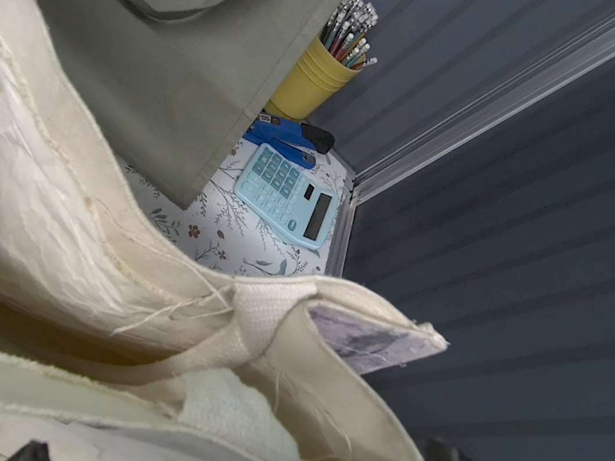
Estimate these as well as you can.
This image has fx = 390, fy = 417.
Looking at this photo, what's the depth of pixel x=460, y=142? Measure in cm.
69.7 centimeters or so.
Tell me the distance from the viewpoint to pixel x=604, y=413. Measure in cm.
Pixel x=604, y=413 sits about 35.1 centimeters away.
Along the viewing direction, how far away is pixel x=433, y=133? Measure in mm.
That's 711 millimeters.
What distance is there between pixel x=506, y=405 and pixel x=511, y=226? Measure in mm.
My estimate is 211 millimeters.
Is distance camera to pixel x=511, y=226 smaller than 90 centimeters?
Yes.
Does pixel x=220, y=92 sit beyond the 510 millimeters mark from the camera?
No.
